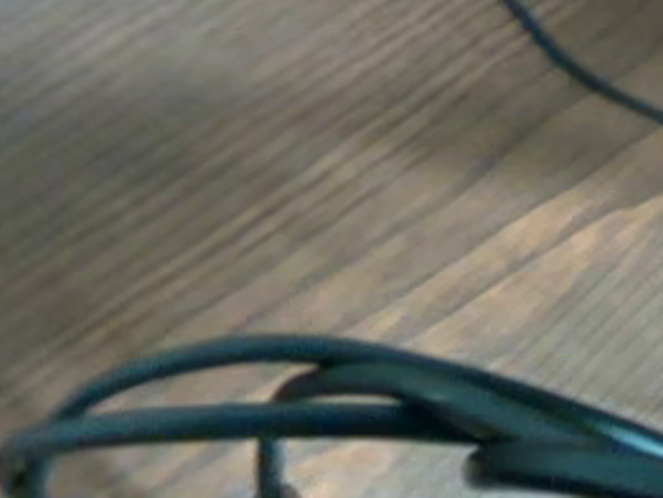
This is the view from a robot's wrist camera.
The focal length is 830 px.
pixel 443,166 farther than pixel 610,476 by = 20.5 centimetres
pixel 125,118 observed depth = 28.0 centimetres
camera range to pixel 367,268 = 27.0 centimetres
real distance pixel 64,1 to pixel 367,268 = 13.2 centimetres
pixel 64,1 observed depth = 29.0 centimetres
